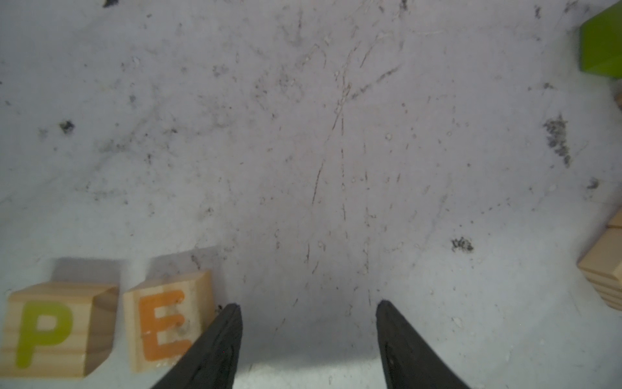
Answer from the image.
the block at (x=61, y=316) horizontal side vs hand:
left
